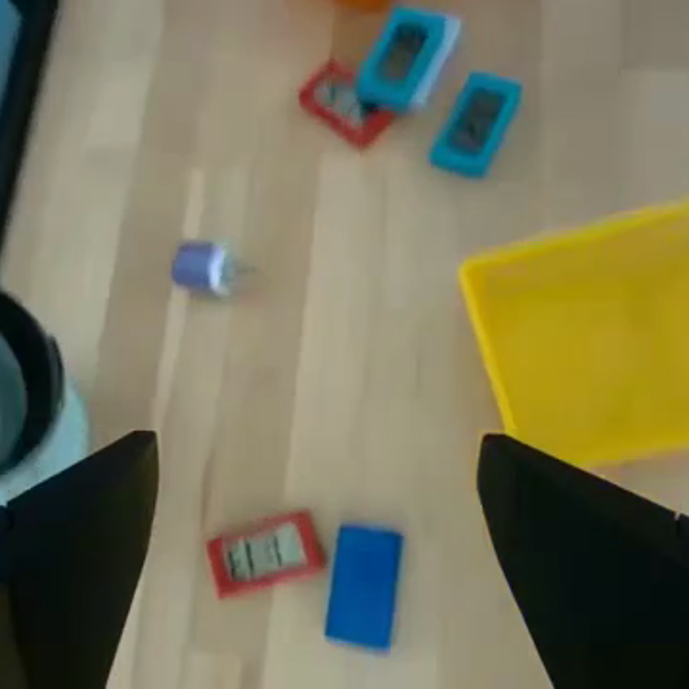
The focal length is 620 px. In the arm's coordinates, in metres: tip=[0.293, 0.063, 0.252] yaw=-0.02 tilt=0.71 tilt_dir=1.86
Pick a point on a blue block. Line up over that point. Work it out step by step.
Blue block: at (360, 590)
Spot straight below the gripper: (394, 526)
Error right in the picture ≈ -0.019 m
Error up in the picture ≈ -0.033 m
Picture right, in the arm's axes = (cos(yaw), sin(yaw)) = (cos(-0.02), sin(-0.02)) = (1.000, -0.020)
Picture up, in the arm's axes = (-sin(yaw), cos(yaw)) = (0.020, 1.000)
Move = error right × picture right + error up × picture up = -0.019 × (1.000, -0.020) + (-0.033) × (0.020, 1.000) = (-0.020, -0.033) m
Goal = tip + move = (0.293, 0.063) + (-0.020, -0.033) = (0.273, 0.030) m
Distance to move = √((-0.020)² + (-0.033)²) = 0.039 m
Already lined up (within 0.02 m)? 0.039 ≥ 0.02, so no
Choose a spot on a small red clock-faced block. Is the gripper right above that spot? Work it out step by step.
Small red clock-faced block: at (266, 554)
Spot straight below the gripper: (394, 526)
Error right in the picture ≈ -0.073 m
Error up in the picture ≈ -0.015 m
Picture right, in the arm's axes = (cos(yaw), sin(yaw)) = (cos(-0.02), sin(-0.02)) = (1.000, -0.020)
Picture up, in the arm's axes = (-sin(yaw), cos(yaw)) = (0.020, 1.000)
Move = error right × picture right + error up × picture up = -0.073 × (1.000, -0.020) + (-0.015) × (0.020, 1.000) = (-0.073, -0.014) m
Goal = tip + move = (0.293, 0.063) + (-0.073, -0.014) = (0.220, 0.049) m
Distance to move = √((-0.073)² + (-0.014)²) = 0.074 m
Lined up (within 0.02 m)? 0.074 ≥ 0.02, so no
